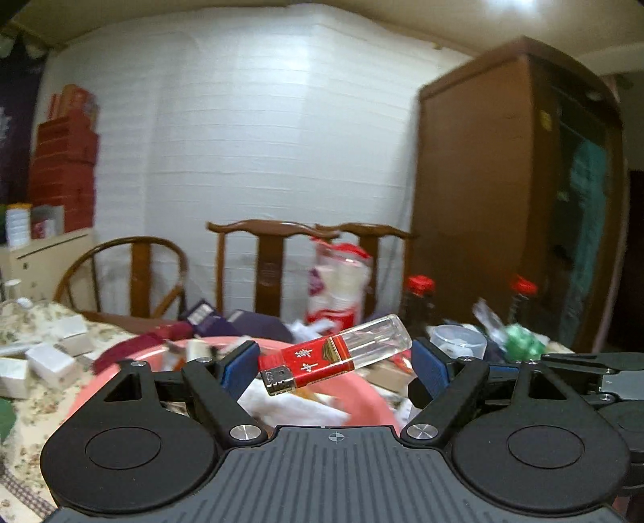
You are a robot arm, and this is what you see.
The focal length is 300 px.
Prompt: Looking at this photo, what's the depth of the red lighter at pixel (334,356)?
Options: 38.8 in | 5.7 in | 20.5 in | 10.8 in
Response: 5.7 in

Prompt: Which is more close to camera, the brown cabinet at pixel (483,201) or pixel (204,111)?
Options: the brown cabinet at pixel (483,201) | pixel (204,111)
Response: the brown cabinet at pixel (483,201)

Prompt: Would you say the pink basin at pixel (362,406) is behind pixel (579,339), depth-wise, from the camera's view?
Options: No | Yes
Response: No

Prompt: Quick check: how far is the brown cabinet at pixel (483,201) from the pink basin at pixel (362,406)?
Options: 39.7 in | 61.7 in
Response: 39.7 in

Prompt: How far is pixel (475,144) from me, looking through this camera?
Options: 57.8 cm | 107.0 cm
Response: 107.0 cm

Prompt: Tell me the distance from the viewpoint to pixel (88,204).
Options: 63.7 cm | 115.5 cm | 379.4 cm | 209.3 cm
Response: 115.5 cm

